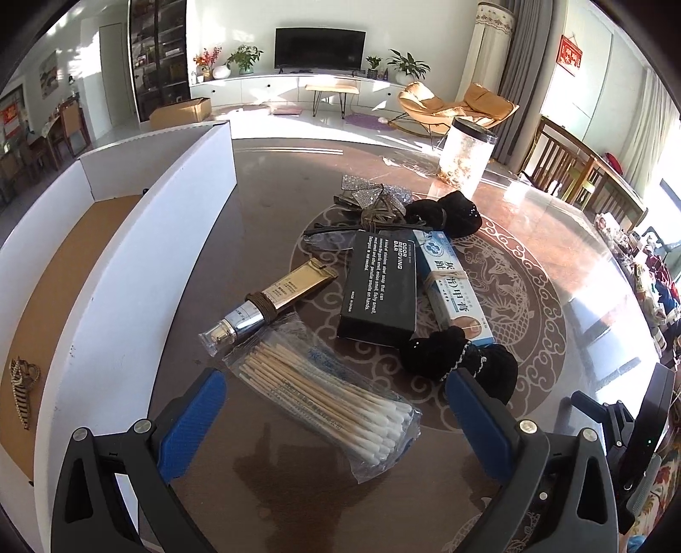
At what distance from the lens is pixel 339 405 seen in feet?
0.576

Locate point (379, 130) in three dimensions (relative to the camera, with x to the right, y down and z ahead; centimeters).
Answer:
(38.9, -140.3, 190.0)

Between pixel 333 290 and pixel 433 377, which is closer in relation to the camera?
pixel 433 377

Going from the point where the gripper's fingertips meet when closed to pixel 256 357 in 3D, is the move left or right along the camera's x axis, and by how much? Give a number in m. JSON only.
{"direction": "left", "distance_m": 0.061}

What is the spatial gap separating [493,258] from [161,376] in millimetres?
399

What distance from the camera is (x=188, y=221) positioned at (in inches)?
8.68

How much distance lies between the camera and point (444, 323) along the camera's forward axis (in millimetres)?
221

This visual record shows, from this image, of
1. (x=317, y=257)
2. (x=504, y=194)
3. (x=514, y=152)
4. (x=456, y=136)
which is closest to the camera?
(x=317, y=257)

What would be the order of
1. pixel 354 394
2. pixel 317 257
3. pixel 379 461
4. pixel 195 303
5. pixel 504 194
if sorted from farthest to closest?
pixel 504 194, pixel 317 257, pixel 195 303, pixel 354 394, pixel 379 461

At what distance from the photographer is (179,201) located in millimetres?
197

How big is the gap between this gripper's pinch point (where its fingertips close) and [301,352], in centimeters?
8.1

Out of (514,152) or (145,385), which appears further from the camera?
(514,152)

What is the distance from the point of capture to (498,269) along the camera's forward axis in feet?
0.965

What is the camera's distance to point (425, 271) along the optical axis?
0.251 metres

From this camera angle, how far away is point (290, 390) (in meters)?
0.187

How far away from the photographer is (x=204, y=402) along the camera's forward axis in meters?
0.087

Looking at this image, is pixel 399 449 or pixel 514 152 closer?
pixel 399 449

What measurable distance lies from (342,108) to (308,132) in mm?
742

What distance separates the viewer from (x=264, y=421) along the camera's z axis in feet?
0.564

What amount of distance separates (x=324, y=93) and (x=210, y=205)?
260.8 cm

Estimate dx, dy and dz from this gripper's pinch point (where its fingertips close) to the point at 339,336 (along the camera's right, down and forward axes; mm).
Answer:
(4, 0, 86)

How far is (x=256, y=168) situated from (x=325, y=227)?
214 mm

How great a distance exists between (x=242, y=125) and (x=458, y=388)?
2471 millimetres

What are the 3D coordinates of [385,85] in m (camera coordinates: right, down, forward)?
(0.515, -2.099, 1.965)

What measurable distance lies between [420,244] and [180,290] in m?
0.246

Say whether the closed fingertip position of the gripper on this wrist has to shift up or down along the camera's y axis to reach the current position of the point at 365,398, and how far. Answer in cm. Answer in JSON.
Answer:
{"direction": "down", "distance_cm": 3.8}

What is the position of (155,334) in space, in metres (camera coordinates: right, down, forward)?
(-0.147, 0.033, 0.179)
